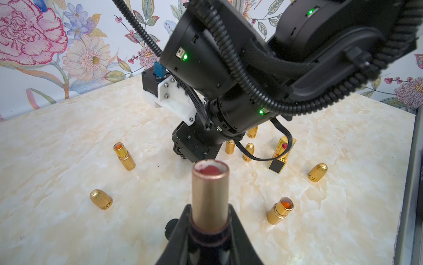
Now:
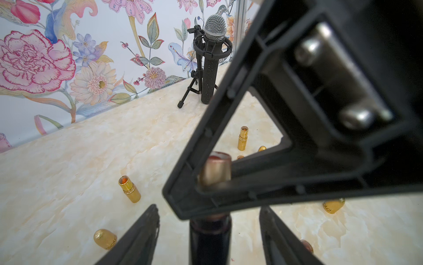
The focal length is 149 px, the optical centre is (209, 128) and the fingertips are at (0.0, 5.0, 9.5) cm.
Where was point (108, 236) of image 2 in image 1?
[104, 196]
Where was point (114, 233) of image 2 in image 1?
[110, 196]
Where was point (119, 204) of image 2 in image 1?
[115, 171]
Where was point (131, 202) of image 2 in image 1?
[126, 169]
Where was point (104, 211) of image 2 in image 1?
[100, 177]
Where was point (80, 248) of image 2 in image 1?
[77, 208]
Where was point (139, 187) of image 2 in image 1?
[134, 156]
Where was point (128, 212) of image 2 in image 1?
[123, 179]
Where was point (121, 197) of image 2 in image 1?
[116, 165]
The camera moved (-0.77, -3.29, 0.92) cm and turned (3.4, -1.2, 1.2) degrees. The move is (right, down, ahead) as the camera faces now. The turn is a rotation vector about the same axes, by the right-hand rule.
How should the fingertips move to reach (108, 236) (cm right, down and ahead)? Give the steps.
In image 1: (104, 196)
Lens distortion: small, but non-square pixels can throw off triangulation
Estimated depth: about 21.9 cm
Right of the camera: about -14.9 cm
Down from the camera: about 14.9 cm
Offset = (right, down, depth) - fingertips = (-14.9, 14.9, 21.9) - (0.0, 5.0, 9.5) = (-14.9, 9.9, 12.4) cm
Is that point where the fingertips would close? no
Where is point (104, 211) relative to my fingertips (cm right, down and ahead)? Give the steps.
In image 1: (100, 177)
Lens distortion: small, but non-square pixels can throw off triangulation
Estimated depth: about 26.5 cm
Right of the camera: about -18.8 cm
Down from the camera: about 13.9 cm
Offset = (right, down, depth) - fingertips = (-18.8, 13.9, 26.5) - (0.0, 5.0, 9.5) = (-18.8, 8.9, 17.0) cm
Is that point where the fingertips would close? no
